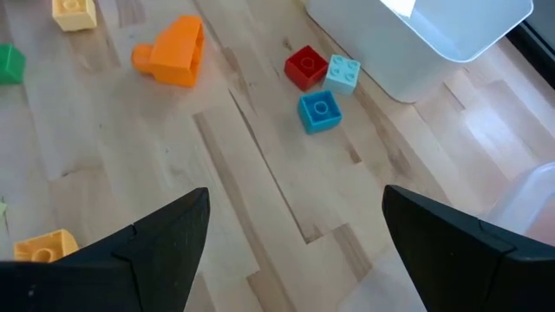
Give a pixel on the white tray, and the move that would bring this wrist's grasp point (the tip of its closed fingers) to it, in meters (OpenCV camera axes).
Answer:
[408, 64], offset (0.112, -0.102, 0.151)

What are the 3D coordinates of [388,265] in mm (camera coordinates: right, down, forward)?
(98, 96, 243)

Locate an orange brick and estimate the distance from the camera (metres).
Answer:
(172, 52), 0.260 metres

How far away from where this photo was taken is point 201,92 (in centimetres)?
28.4

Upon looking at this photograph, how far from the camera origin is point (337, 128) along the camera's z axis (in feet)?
0.939

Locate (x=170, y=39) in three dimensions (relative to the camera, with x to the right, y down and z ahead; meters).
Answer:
(-0.100, -0.109, 0.265)

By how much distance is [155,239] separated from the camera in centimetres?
6.7

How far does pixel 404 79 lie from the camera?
275mm

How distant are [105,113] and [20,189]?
0.297ft

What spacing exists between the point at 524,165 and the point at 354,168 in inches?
7.44

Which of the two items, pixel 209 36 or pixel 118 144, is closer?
pixel 118 144

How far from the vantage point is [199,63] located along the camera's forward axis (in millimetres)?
290

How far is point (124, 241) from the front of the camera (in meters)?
0.065

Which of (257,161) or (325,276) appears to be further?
(257,161)

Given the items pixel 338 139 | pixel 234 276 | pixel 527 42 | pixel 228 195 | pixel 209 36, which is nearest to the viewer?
pixel 234 276

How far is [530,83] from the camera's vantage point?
0.339 metres

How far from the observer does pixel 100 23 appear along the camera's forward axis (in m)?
0.299

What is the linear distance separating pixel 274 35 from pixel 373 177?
0.625 feet

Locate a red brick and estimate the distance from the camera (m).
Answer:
(305,67), 0.289 m

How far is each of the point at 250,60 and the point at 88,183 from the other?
19.4 centimetres
